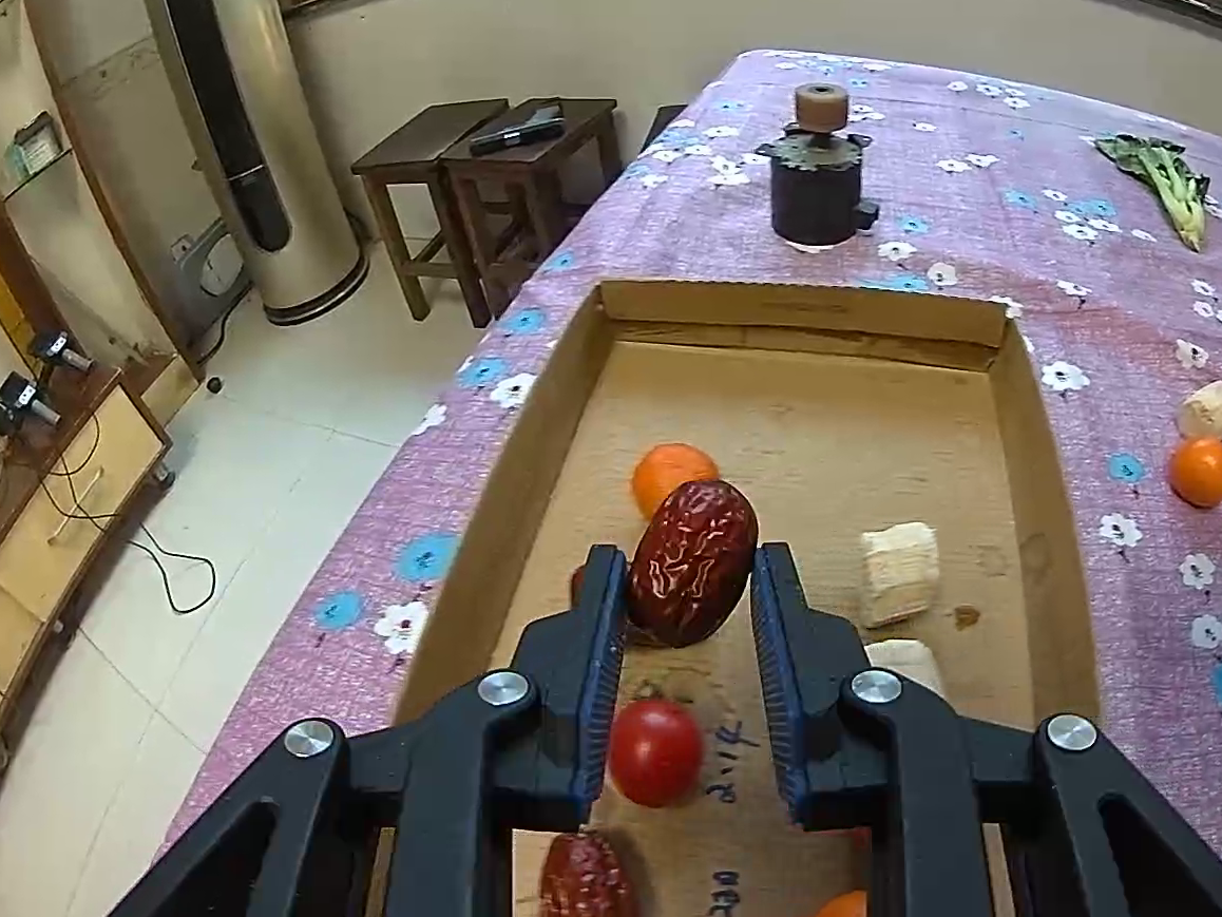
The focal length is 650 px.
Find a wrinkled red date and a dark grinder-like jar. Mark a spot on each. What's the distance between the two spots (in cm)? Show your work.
Wrinkled red date: at (689, 576), depth ~ 11.1 cm
Dark grinder-like jar: at (817, 180), depth ~ 36.6 cm
Offset in the image plane ~ 17.7 cm
Depth offset = 36.6 - 11.1 = 25.5 cm
Straight-line distance = sqrt(offset in the image plane**2 + depth offset**2) = sqrt(17.7**2 + 25.5**2) = 31.0 cm
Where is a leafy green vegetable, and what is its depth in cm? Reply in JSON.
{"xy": [1167, 186], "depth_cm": 41.4}
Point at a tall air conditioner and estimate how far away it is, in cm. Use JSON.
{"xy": [223, 43], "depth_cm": 113.4}
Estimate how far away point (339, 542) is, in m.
0.25
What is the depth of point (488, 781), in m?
0.06
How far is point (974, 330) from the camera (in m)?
0.29
